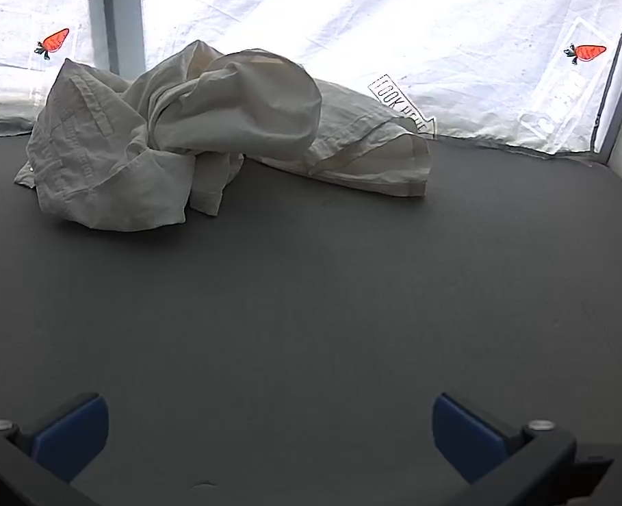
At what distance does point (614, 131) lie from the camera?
2.596ft

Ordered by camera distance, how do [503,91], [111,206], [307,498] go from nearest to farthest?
1. [307,498]
2. [111,206]
3. [503,91]

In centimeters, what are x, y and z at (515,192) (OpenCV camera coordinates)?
(30.3, -9.0, 70.9)

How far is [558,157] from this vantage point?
813 millimetres

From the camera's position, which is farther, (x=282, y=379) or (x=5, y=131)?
(x=5, y=131)

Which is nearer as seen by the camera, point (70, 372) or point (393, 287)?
point (70, 372)

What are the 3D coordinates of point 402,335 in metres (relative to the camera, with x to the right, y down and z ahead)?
(0.090, 0.080, 0.488)

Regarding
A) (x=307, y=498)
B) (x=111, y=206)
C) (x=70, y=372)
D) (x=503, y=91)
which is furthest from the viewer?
(x=503, y=91)

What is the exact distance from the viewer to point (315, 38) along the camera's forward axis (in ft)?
2.320

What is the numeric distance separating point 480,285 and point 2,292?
529 mm

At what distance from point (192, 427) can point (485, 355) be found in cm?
28.5

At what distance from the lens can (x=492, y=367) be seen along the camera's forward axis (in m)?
0.466

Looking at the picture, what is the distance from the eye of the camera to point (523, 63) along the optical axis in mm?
730

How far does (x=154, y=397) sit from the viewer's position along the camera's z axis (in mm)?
410

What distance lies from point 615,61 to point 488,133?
0.887 feet

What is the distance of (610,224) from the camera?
0.675 metres

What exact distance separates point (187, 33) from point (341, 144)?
28.1cm

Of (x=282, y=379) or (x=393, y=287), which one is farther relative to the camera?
(x=393, y=287)

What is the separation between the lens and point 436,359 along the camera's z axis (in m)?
0.468

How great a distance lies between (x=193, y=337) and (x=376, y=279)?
0.204 m

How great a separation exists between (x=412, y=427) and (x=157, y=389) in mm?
222

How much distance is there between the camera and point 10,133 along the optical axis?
738mm

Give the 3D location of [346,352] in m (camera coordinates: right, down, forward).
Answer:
(0.034, 0.092, 0.468)
